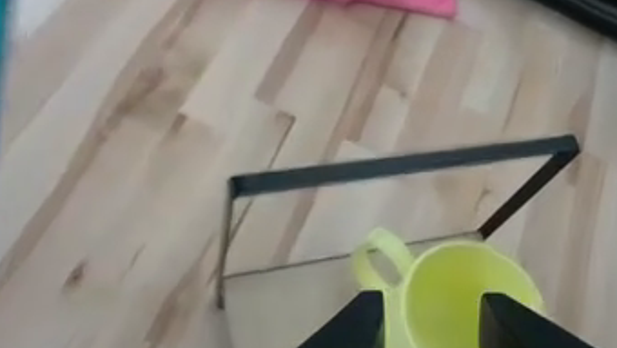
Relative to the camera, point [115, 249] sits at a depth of 43.7 centimeters.
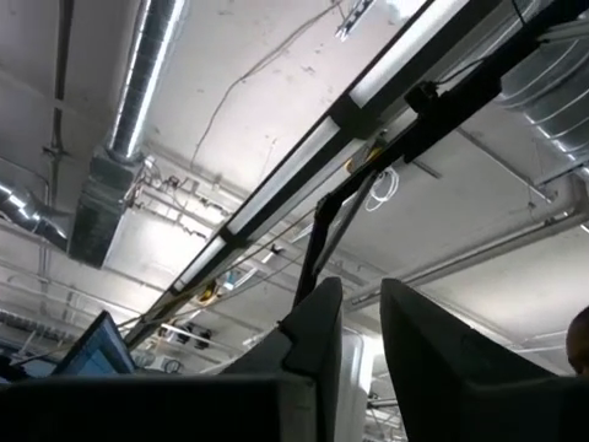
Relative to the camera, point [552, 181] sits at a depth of 238.1 centimeters.
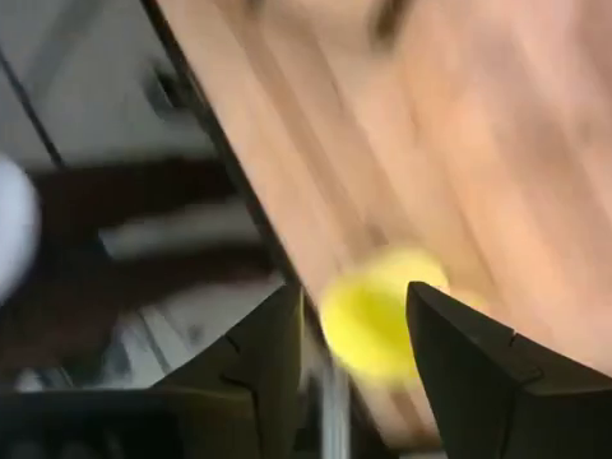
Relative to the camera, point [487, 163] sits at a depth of 31.5 centimeters.
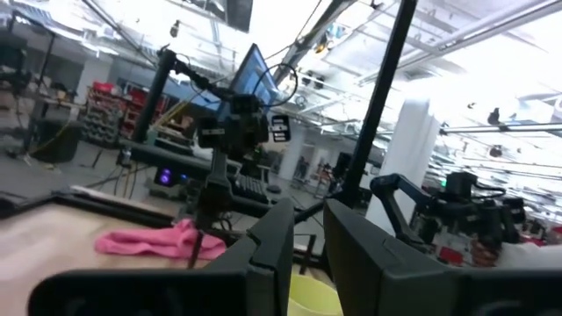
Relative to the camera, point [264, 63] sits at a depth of 120.4 centimeters.
